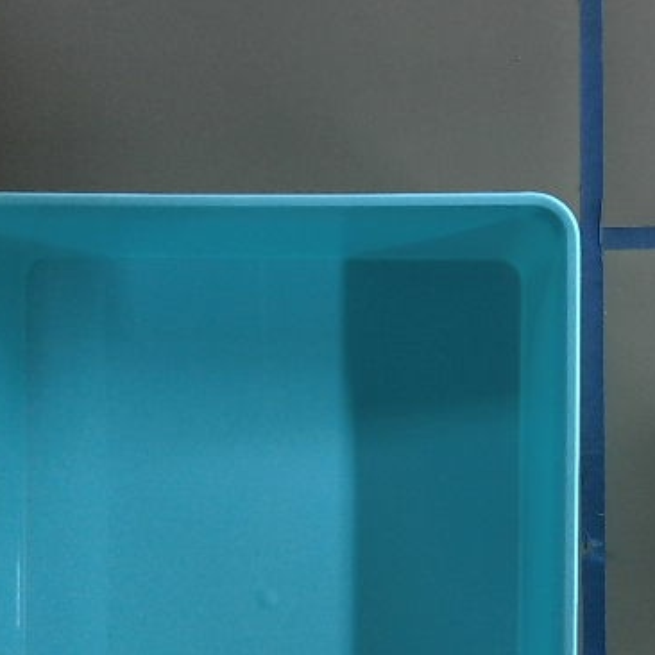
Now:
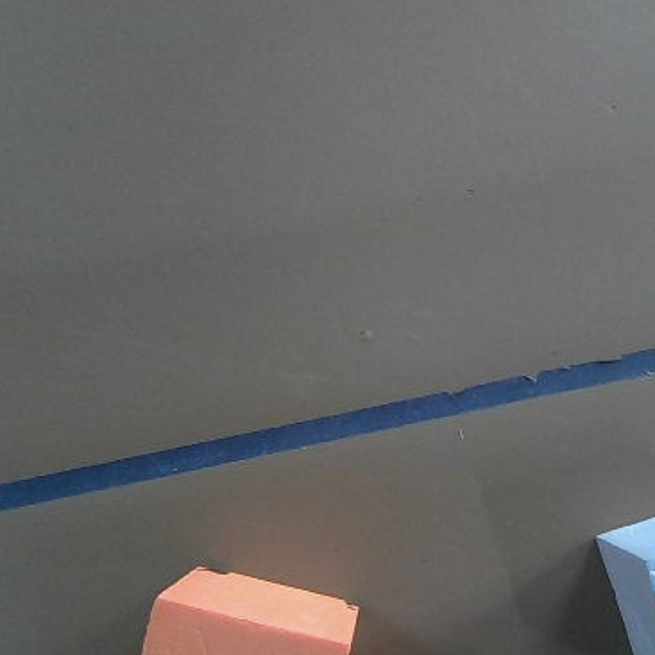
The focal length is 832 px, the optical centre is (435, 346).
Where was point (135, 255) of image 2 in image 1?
out of view
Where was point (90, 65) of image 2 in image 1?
out of view
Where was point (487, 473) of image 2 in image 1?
out of view
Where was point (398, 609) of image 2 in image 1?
out of view
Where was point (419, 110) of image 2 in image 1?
out of view
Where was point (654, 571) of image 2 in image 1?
out of view
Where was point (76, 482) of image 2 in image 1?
out of view
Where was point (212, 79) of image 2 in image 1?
out of view
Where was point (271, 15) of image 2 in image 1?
out of view
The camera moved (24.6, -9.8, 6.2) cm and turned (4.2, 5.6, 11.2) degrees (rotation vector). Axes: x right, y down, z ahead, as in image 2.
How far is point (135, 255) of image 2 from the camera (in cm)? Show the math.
Match in image 1: out of view, so can't triangulate
Depth ~ 32.1 cm
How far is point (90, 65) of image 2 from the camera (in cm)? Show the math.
Match in image 1: out of view, so can't triangulate
Depth ~ 32.5 cm
